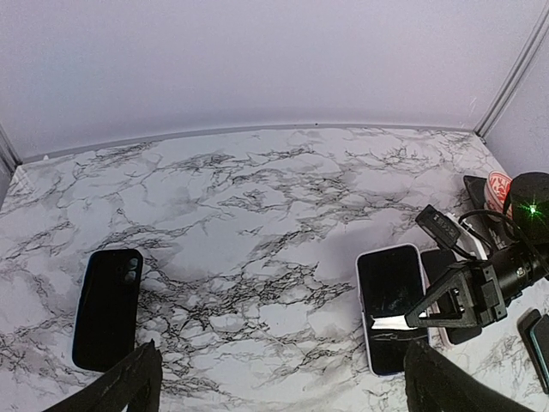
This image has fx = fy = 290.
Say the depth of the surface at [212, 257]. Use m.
0.36
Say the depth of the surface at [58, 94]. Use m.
0.37
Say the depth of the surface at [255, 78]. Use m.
0.47
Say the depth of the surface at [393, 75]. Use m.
0.52
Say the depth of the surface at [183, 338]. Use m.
0.29
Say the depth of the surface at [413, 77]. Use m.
0.53
